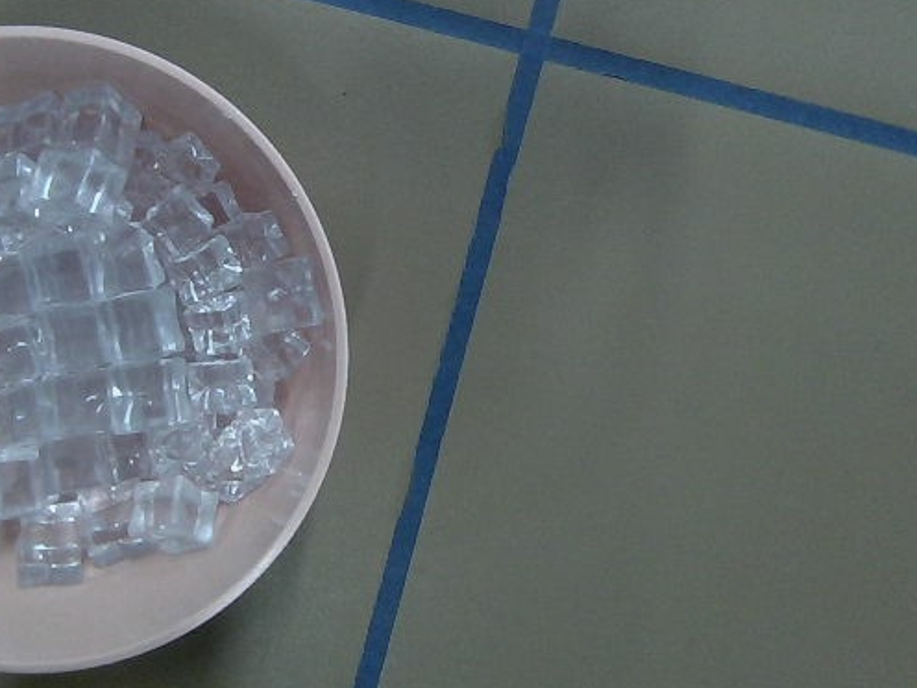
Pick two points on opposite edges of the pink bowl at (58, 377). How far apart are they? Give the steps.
Real size ≈ 19.9 cm
Edges: (58, 30), (58, 670)
Size in the image = 670 - 30 = 640 px
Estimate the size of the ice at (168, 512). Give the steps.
Real size ≈ 3.0 cm
Edges: (133, 507), (215, 520)
Size in the image = √((215 - 133)² + (520 - 507)²) = 83 px
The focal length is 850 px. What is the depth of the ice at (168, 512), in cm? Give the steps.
Depth = focal length · real size / size in the image = 850 · 3.0 / 83 = 30.7 cm
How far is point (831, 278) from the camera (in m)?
0.357
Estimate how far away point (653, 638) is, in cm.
36.5
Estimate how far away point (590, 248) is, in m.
0.357
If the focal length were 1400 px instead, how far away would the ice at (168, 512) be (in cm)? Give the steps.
Depth = focal length · real size / size in the image = 1400 · 3.0 / 83 = 50.6 cm
